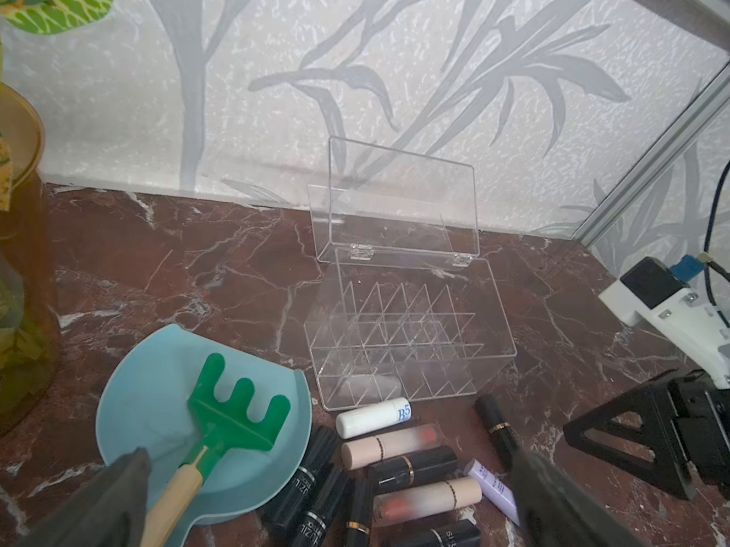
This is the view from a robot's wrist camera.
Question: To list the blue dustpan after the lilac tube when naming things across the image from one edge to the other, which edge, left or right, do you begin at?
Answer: right

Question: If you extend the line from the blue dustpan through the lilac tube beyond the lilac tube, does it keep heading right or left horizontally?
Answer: right

